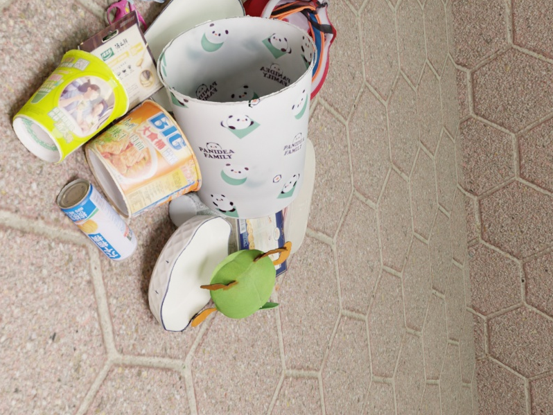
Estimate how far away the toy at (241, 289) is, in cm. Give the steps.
Edge pixels: (190, 325), (290, 242)
True span ≈ 22.2 cm
Apparent span = √((290 - 190)² + (325 - 242)²) = 130 px
Focal length ≈ 640 px
Depth = focal length × true span / apparent span = 640 × 22.2 / 130 = 109.3 cm
